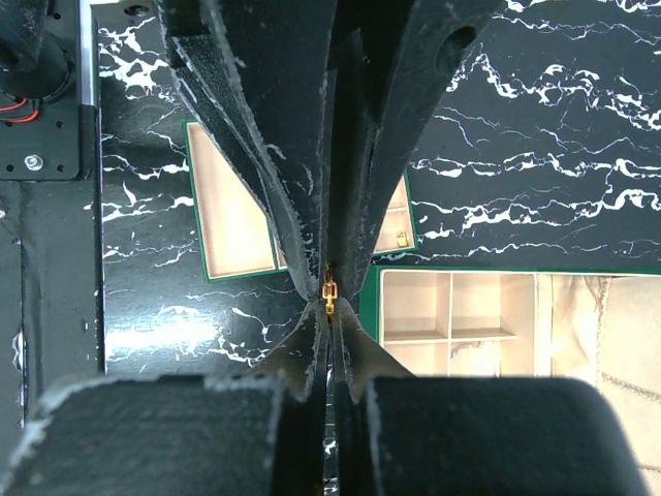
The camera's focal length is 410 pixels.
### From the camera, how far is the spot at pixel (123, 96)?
385 mm from the camera.

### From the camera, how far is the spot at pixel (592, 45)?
505 mm from the camera.

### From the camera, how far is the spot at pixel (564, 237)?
486 mm from the camera.

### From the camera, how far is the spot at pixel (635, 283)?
345 mm from the camera.

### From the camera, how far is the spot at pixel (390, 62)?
75 mm from the camera.

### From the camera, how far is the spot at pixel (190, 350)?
390 mm from the camera.

